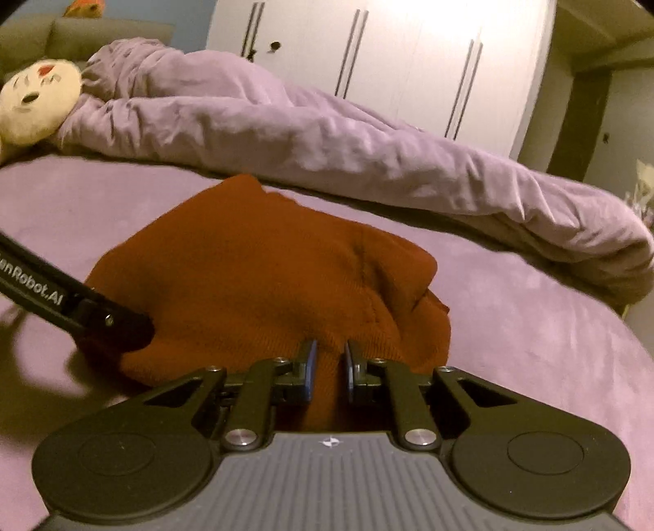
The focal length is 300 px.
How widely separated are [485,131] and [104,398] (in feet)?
7.36

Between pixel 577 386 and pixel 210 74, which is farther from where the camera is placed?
pixel 210 74

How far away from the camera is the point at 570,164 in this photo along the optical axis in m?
2.46

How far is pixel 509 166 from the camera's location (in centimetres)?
41.3

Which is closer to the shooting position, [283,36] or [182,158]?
[182,158]

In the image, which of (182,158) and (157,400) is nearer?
(157,400)

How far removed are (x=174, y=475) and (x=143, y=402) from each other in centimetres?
3.0

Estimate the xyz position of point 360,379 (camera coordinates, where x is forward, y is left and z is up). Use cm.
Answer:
(9.8, -1.0, -3.5)

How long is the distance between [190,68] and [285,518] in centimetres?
88.4

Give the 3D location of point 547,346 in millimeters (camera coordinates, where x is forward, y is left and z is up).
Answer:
(245, -219, -72)

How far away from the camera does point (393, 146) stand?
0.44 meters

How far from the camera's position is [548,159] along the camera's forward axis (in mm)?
2954

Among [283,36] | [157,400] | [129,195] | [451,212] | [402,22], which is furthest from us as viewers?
[283,36]

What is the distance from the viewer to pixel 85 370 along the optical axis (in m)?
0.12

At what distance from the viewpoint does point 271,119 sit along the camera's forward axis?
1.452ft

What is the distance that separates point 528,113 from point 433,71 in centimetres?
72.6

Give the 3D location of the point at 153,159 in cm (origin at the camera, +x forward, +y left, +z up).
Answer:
(48.5, 34.3, 22.3)

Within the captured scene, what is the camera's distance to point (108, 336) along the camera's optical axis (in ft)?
0.31

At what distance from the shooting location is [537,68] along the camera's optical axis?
4.488 feet

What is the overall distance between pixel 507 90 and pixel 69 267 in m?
2.32

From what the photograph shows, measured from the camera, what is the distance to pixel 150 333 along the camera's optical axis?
119 millimetres

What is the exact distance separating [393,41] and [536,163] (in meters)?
2.63

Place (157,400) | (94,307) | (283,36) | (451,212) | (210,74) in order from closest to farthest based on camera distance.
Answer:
1. (157,400)
2. (94,307)
3. (451,212)
4. (210,74)
5. (283,36)
